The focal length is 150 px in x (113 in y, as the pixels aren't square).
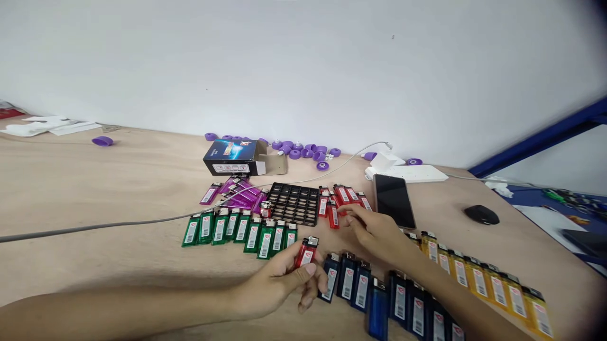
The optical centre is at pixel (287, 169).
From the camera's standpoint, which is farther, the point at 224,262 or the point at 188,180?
the point at 188,180

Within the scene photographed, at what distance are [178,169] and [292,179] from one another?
1.078 feet

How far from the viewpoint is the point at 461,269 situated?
25.5 cm

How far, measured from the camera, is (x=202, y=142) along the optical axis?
1.771ft

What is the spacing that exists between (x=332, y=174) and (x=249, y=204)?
0.849 feet

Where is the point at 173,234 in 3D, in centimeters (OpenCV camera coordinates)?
(-21.6, 16.4, 27.8)

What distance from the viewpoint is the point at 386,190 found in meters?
0.862

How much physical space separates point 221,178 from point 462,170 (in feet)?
2.702

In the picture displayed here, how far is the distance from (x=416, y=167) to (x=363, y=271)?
0.426m

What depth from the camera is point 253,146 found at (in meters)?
0.406

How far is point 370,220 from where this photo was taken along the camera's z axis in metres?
0.232

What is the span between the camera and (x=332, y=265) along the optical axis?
0.247 meters

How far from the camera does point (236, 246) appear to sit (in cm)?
26.6

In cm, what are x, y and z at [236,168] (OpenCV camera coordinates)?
(-13.3, -0.4, 38.3)

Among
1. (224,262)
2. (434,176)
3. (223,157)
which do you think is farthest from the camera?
(434,176)

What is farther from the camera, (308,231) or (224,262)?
(308,231)

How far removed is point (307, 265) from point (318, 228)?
10.4 cm

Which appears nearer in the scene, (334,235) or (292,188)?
(334,235)

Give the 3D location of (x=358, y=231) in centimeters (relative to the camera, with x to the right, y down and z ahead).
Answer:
(11.8, 13.7, 24.3)

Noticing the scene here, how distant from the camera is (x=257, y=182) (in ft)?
1.275

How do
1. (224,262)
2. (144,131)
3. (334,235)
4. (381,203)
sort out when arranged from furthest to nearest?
(381,203)
(144,131)
(334,235)
(224,262)

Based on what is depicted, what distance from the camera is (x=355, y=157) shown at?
0.529 m

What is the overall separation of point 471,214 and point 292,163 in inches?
19.09
